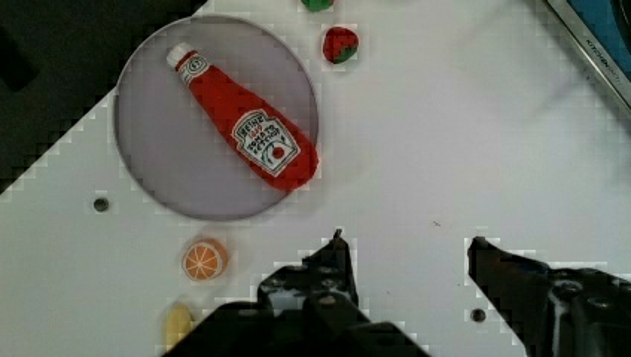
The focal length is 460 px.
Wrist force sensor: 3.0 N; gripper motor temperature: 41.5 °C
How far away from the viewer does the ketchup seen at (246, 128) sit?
About 49.6 centimetres from the camera.
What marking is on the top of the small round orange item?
It has a pattern of orange segments, like a sliced citrus fruit.
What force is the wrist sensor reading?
3.0 N
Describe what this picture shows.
A robot gripper is over a white table with a red Heinz ketchup bottle on a plate, a strawberry-like item, a small orange slice-like item and a partly visible yellow item.
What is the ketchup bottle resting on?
A round lilac-grey plate
